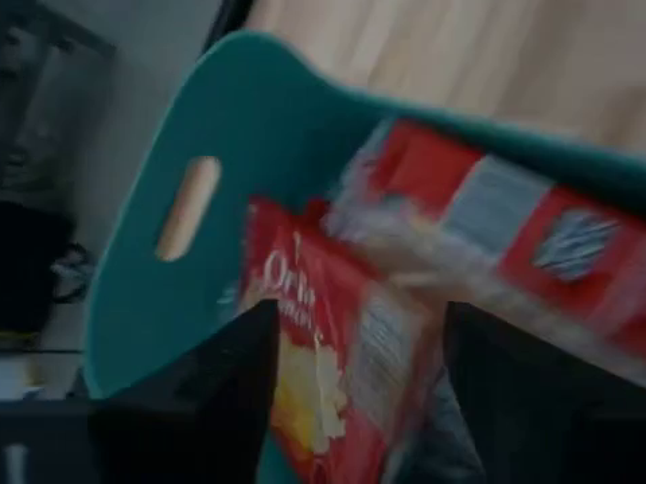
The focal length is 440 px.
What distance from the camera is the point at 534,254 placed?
0.141 metres

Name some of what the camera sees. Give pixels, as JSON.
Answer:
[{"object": "popcorn bag", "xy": [345, 363]}]

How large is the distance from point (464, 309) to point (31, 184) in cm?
277.2

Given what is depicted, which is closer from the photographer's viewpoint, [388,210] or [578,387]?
[578,387]

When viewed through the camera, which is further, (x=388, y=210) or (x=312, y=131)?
(x=312, y=131)

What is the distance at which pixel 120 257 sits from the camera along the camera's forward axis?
225mm

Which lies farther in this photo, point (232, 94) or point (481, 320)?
point (232, 94)

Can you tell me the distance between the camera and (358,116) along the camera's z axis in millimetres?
227

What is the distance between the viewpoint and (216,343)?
7.9 cm

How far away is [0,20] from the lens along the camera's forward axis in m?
2.091

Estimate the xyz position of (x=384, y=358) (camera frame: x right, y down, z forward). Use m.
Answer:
(0.020, 0.039, 0.145)

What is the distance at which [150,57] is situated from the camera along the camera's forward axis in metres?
2.057

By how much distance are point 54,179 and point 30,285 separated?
662 mm

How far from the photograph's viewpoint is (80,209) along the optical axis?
2083 millimetres

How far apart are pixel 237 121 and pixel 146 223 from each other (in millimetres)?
73

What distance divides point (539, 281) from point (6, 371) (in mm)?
2516

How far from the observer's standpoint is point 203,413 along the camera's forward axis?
0.187 feet

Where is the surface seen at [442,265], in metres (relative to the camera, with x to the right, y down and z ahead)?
(0.043, 0.009, 0.158)
